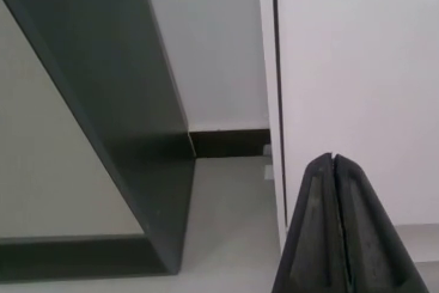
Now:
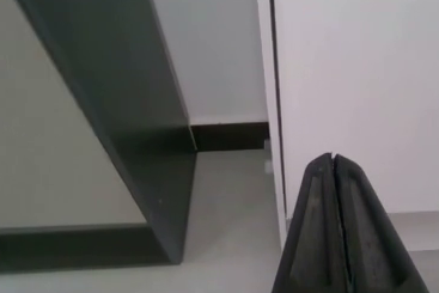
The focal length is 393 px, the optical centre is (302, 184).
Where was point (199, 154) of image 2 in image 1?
[197, 161]
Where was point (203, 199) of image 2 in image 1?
[202, 206]
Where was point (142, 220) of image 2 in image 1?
[139, 231]
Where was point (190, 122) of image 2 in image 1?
[189, 129]
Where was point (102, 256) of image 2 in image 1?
[98, 265]
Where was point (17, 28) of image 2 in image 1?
[10, 39]
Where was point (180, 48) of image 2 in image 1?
[179, 54]
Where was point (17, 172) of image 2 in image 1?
[11, 184]
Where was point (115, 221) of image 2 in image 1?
[112, 232]
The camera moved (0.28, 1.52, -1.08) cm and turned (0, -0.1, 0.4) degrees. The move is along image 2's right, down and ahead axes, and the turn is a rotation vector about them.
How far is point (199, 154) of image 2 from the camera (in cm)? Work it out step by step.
Match in image 1: (197, 161)
Lens distortion: small
With the camera's turn undone = (197, 161) rotated by (0, 0.1, -0.4) degrees = (198, 162)
Parallax in y = 162 - 154 = 8 px, too small to triangulate
Depth by eye: about 77.0 cm
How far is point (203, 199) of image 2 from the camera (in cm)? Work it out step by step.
Match in image 1: (202, 206)
Lens distortion: small
With the camera's turn undone = (202, 206) rotated by (0, 0.1, -0.4) degrees = (203, 207)
Parallax in y = 207 - 199 = 8 px, too small to triangulate
Depth by eye: about 70.9 cm
